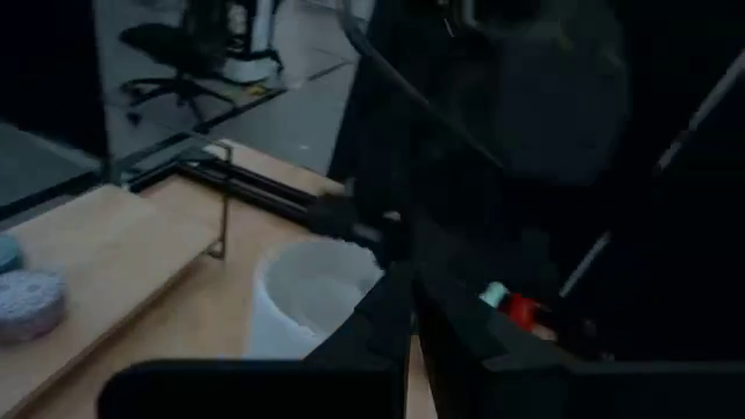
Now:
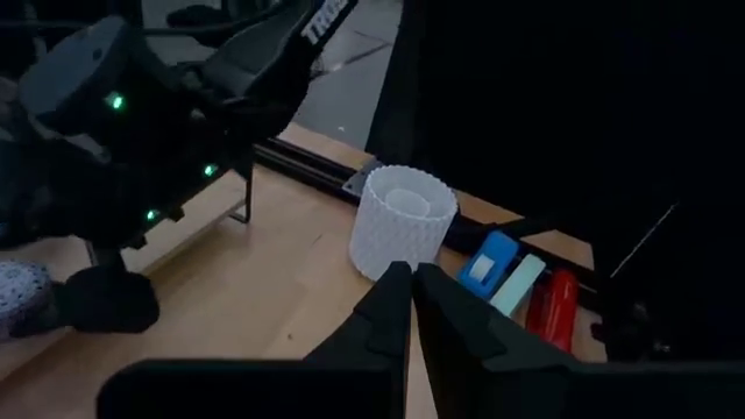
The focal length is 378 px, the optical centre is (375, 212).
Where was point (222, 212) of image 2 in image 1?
[200, 251]
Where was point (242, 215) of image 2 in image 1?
[218, 251]
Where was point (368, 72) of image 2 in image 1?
[328, 92]
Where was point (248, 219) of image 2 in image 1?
[223, 255]
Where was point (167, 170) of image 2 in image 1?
moved
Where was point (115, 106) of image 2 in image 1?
moved
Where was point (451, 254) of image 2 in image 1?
hidden
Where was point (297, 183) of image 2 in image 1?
[268, 216]
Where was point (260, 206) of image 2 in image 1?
[233, 241]
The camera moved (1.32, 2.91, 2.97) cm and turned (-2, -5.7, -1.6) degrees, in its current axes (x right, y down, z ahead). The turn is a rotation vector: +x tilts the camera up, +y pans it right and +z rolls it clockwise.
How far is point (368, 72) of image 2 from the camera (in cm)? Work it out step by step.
Match in image 1: (328, 92)
Lens distortion: small
Corrected for the turn = (328, 92) rotated by (2, 5.7, 1.6) degrees = (369, 77)
Shift in y = 77 - 72 = 5 px, too small to triangulate
Depth ≈ 349.3 cm
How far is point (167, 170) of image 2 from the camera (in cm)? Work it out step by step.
Match in image 1: it moved, so can't triangulate
Depth ≈ 28.0 cm
